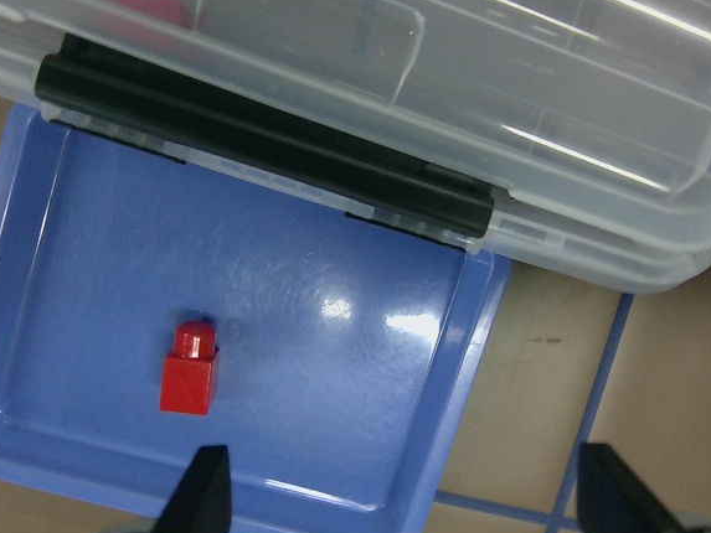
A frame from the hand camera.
fingertips—the red block seen at (189, 367) distance?
(A) 1068 millimetres
(B) 253 millimetres
(C) 409 millimetres
(D) 661 millimetres
=> B
